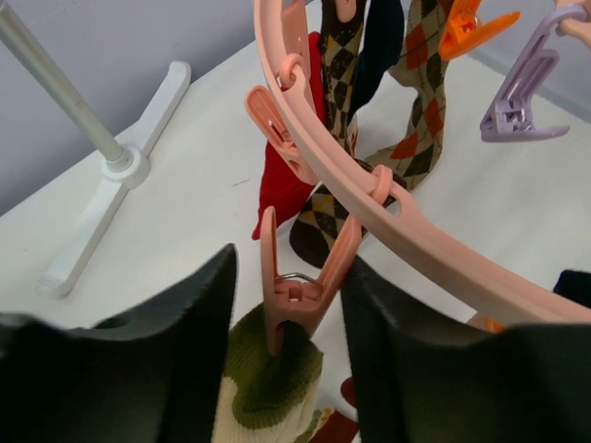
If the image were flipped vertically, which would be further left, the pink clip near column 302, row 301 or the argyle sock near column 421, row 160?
the pink clip

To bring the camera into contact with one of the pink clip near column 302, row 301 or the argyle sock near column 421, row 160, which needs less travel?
the pink clip

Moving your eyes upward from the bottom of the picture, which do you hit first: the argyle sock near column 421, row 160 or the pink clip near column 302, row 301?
the pink clip

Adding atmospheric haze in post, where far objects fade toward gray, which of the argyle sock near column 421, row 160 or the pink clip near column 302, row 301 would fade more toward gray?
the argyle sock

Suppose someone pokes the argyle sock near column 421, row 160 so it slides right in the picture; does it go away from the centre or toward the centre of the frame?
away from the centre

